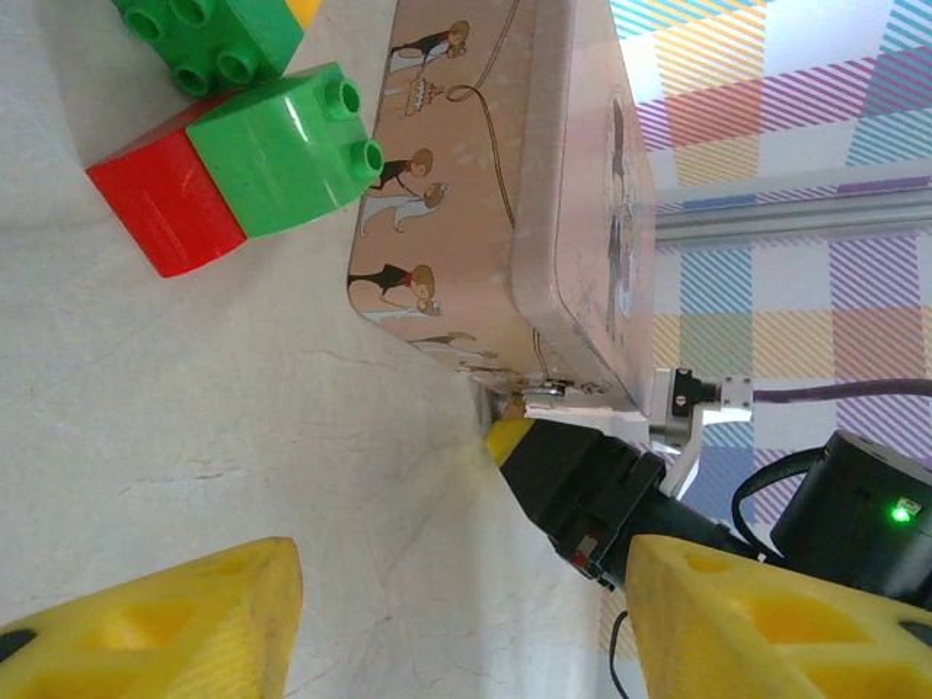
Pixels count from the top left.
Question: Answer left or right: which side of the hand is the red block at column 160, row 204 on in the photo?
Answer: left

Question: right or left: to end up in the horizontal centre of the frame, which way does the green block at column 284, row 146 move?
Answer: right

Question: To put the green block at column 284, row 146 where the tin at column 481, row 219 is, should it go right or left in the photo?
Answer: right

Question: If the gripper picked up the tin at column 481, row 219, would it bring it closer to the camera or farther from the camera to place it at the green block at column 284, row 146?
Answer: closer

Question: gripper goes 5 cm forward, fingertips short of the red block at column 160, row 204? Write 1 for yes and 0 for no.
Answer: 1

